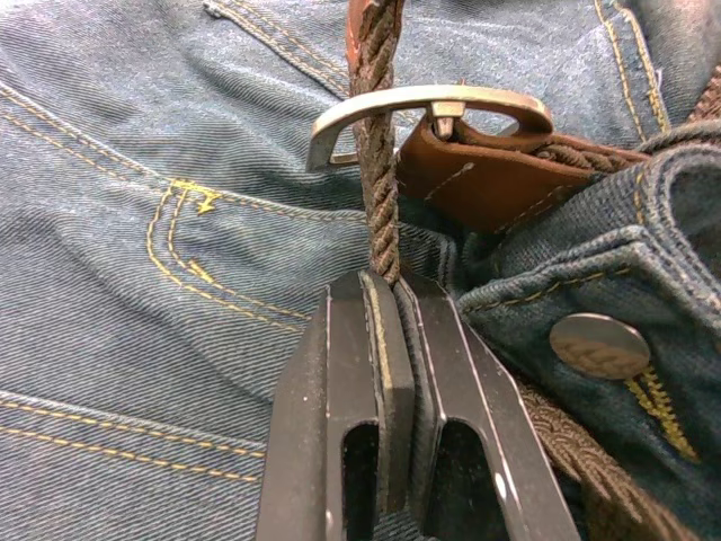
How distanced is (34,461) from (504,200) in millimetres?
124

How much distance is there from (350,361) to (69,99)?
0.552ft

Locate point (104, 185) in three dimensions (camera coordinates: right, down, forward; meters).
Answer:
(-0.085, -0.028, 0.146)

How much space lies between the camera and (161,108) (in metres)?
0.169

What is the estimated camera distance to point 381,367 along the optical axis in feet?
0.208

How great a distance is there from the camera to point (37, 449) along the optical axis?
0.350 ft

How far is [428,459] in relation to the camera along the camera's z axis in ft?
0.200

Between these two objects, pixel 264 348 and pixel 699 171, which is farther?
pixel 264 348

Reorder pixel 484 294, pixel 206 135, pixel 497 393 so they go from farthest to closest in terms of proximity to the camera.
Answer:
pixel 206 135 → pixel 484 294 → pixel 497 393

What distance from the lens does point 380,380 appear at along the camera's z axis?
6.2 cm

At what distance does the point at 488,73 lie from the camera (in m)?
0.181

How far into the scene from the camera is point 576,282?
0.244ft

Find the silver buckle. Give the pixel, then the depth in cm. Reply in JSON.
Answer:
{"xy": [424, 102], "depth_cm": 7.5}

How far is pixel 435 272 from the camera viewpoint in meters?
0.122

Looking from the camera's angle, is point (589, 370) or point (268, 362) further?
point (268, 362)

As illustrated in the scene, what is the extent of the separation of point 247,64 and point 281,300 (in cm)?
11.3

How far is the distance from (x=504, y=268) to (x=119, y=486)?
0.333 feet

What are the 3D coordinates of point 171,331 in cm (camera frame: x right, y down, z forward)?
(-5.1, 1.7, 11.9)
